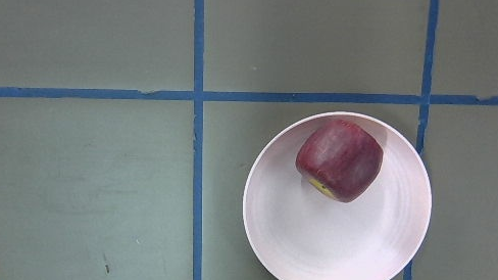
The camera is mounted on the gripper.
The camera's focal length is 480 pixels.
Operator: From a fixed spot the same distance from both, which of the apple or the bowl at <328, 247> would need less zoom to fill the frame?
Robot: the bowl
Operator: If the apple swapped spots with whatever lies at the centre of the frame, would the apple head left or right?
Robot: left
Operator: Suppose you set the apple and the bowl at <328, 247> one over the other. Which one could be fully concealed beneath the other, the apple or the bowl at <328, 247>?
Robot: the apple
